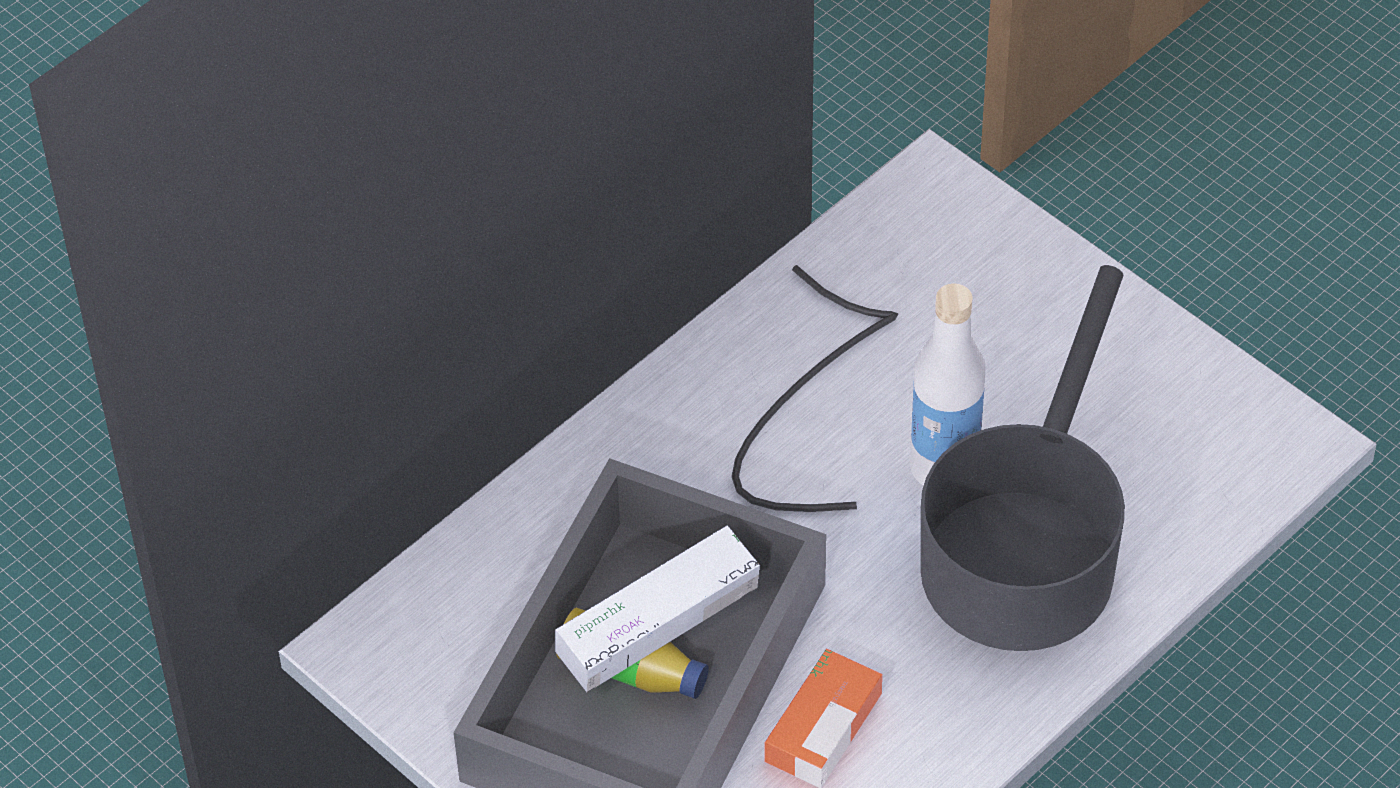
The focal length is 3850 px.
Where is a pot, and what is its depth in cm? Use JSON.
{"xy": [1026, 517], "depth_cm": 331.8}
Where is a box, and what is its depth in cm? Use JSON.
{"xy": [823, 718], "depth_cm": 316.4}
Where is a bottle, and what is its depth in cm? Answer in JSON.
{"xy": [946, 382], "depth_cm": 322.5}
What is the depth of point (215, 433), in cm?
329.0
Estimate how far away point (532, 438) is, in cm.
371.4
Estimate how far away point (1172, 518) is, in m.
3.320
